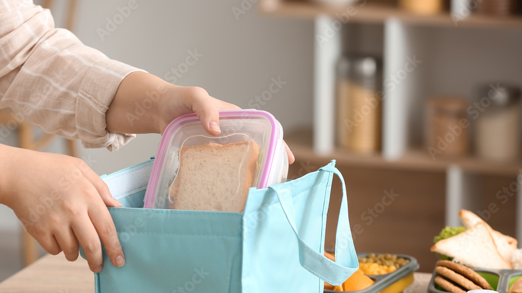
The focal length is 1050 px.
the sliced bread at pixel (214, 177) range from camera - 1.12 meters
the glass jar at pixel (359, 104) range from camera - 2.30 meters
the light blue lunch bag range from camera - 1.04 meters
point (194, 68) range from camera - 2.77 meters
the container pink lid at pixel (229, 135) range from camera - 1.15 meters
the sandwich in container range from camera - 1.13 meters
